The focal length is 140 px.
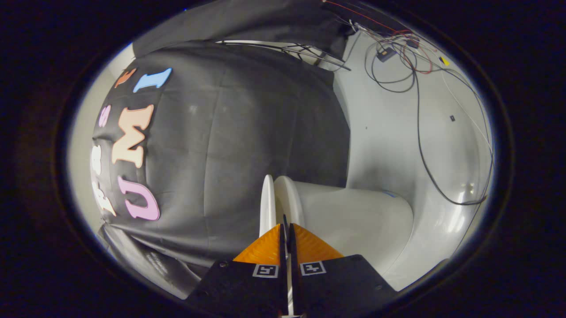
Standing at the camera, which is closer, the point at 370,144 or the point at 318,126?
the point at 370,144

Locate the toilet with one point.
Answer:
(353, 217)

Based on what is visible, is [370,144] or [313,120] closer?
[370,144]

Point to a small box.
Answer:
(385, 54)

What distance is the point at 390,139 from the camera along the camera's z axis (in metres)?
0.331

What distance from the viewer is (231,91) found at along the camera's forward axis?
445 mm

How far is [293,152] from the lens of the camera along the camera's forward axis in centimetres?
52.3

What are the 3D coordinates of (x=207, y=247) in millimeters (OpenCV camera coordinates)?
(-422, 518, 528)

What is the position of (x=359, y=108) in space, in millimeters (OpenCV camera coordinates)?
(290, -248, 481)

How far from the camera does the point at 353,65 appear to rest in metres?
0.459

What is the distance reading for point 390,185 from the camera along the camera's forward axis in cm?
31.8

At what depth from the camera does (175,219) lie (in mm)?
500

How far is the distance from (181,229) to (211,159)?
1.634 feet

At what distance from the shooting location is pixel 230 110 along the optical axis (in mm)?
459

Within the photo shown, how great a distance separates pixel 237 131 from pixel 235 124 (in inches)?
1.13

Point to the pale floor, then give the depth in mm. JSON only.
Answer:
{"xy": [398, 132], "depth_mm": 296}

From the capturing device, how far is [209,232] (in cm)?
52.3

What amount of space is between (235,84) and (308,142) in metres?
0.389

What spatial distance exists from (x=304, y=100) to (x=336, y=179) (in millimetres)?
391
